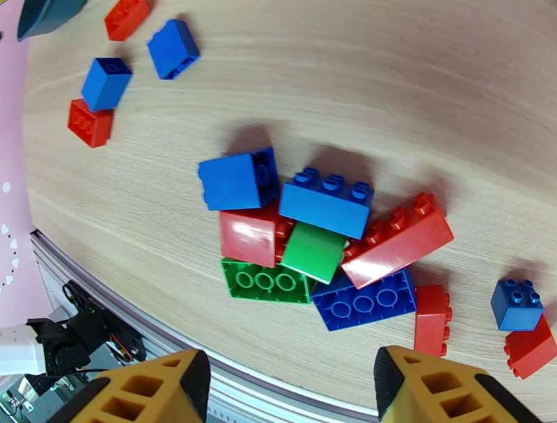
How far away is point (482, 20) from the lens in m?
0.108

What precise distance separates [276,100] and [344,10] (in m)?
0.075

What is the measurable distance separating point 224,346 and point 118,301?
0.602 feet

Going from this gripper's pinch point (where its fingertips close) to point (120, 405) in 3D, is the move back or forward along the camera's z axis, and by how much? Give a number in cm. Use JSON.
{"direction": "back", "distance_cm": 3.5}

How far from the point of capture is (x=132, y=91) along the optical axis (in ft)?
0.691

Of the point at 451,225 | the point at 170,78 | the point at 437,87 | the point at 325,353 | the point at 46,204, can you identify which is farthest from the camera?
the point at 46,204

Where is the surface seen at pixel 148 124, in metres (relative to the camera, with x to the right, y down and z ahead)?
(-0.117, -0.079, 0.215)

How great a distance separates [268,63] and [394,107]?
3.24 inches

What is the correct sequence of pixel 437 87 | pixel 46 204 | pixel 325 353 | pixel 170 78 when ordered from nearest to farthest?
pixel 437 87 < pixel 170 78 < pixel 325 353 < pixel 46 204

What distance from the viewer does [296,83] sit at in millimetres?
165

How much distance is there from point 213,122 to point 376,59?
11.7 cm

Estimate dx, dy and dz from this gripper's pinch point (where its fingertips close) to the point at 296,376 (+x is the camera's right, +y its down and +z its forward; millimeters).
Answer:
(5, 105, 166)

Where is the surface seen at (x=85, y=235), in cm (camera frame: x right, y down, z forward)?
(-27.0, 2.2, 31.7)

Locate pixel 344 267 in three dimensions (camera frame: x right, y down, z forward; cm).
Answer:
(3.1, 2.7, 16.0)

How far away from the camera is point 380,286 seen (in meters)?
0.172

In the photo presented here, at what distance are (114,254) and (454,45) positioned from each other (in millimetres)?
376

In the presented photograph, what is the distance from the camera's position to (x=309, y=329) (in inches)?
8.93

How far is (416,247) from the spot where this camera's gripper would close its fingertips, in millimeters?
90

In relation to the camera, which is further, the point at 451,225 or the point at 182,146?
the point at 182,146

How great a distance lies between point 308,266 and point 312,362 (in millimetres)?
124

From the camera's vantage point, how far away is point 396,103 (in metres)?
0.149

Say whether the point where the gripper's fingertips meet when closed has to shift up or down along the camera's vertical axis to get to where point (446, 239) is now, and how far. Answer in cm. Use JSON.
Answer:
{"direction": "up", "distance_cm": 3.8}

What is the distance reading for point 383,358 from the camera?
82mm

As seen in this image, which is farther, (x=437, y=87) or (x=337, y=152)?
(x=337, y=152)

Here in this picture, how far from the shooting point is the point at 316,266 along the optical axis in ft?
0.555

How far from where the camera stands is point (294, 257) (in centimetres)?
17.2

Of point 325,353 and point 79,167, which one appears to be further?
point 79,167
